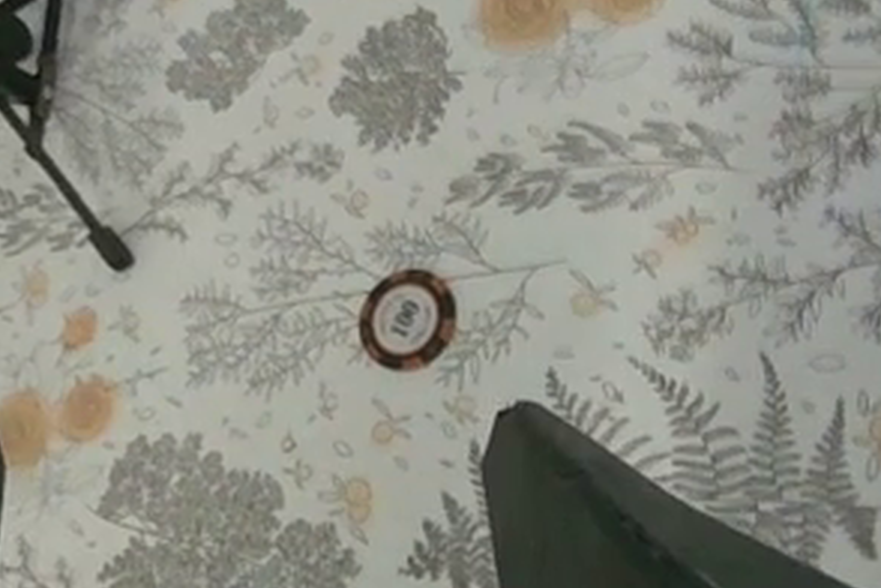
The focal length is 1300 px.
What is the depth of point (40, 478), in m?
0.57
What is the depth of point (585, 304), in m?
0.46
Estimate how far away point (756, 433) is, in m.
0.41
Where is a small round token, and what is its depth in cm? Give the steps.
Pixel: (409, 313)
Edge pixels: (407, 271), (407, 370)
Span in pixels = 370 − 271 = 99 px
Actual span ≈ 3.8 cm
Distance = focal length × actual span / span in pixels = 1300 × 3.8 / 99 = 49.9 cm
